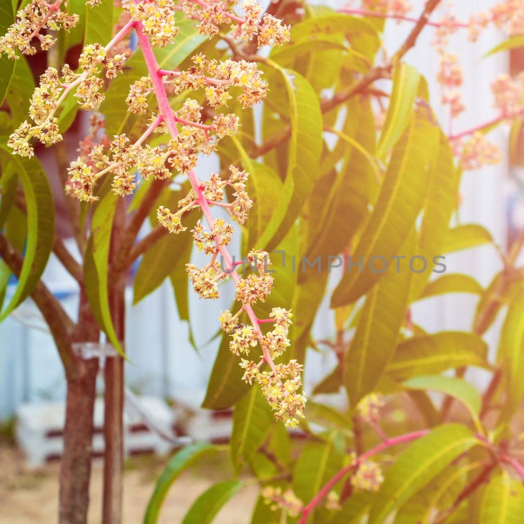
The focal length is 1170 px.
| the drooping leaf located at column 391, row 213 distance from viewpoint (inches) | 39.9 |
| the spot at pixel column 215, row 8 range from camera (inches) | 28.9 |
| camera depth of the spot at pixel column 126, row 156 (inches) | 28.3 |
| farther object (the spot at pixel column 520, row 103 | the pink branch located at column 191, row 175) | spot at pixel column 520, row 103 |
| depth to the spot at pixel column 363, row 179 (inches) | 44.3 |
